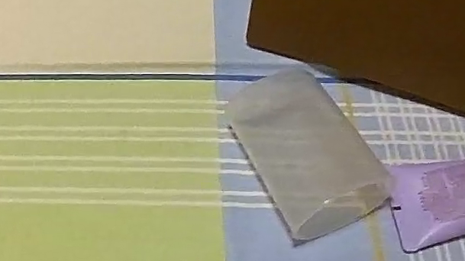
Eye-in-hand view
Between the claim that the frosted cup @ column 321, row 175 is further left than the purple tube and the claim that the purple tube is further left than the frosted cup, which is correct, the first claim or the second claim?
the first claim

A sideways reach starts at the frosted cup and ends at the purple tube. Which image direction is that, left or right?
right

